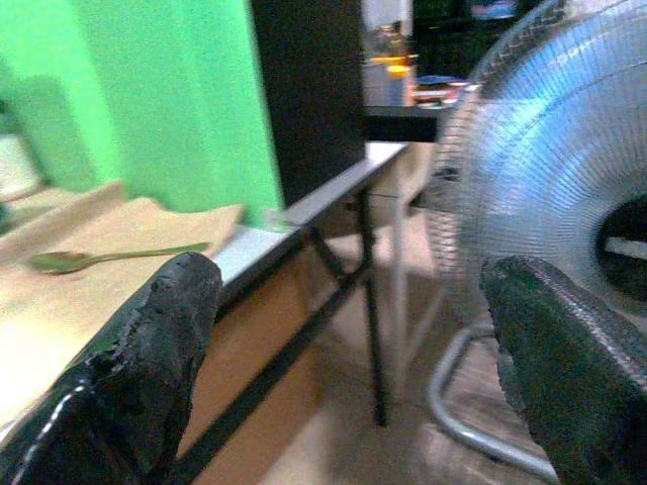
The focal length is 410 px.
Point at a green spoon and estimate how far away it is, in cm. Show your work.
Position in the image: (100, 256)
Edges: (30, 265), (204, 251)
Size in the image = √((204 − 30)² + (265 − 251)²) = 175 px
True size ≈ 18.7 cm
Distance = focal length × true size ÷ size in the image = 410 × 18.7 ÷ 175 = 43.8 cm
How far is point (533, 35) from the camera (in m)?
0.356
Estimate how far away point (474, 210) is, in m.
0.402
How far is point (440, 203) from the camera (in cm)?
43.2
